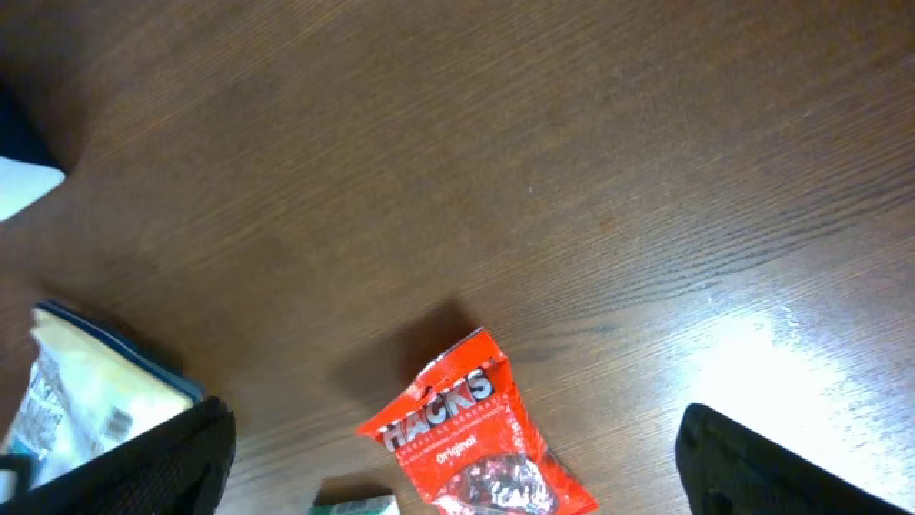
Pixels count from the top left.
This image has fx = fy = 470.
Could you tell me how far to the left or right the snack bag near 459,434 is from the fingers? A rough figure will do.
Should be 3mm to the right.
Where does the snack bag near 459,434 lie vertically with respect to the gripper's line of approach, according to the wrist camera? A rough figure will do.
Go 169mm down.
How far away along the pointing direction is the snack bag near 459,434 from the gripper fingertips? A rough figure will do.
Around 163mm forward.
